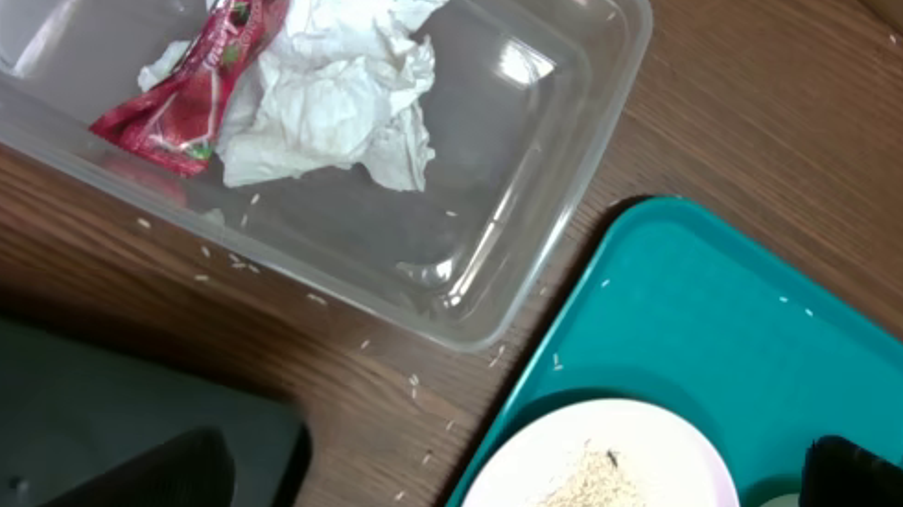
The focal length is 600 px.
Query: Should the gripper head right in the camera's view if it wants to get sideways closer to the red wrapper?
Result: no
Query: Scanning the camera image from right to left, does the crumpled tissue show up later than the gripper?
Result: yes
Query: Which way should the red wrapper slide to reach the nearer side edge of the photo, left or right?
Result: left
Query: If the camera were level and pointing due north, would the plate at pixel (592, 495) be toward the west or east?
Result: east
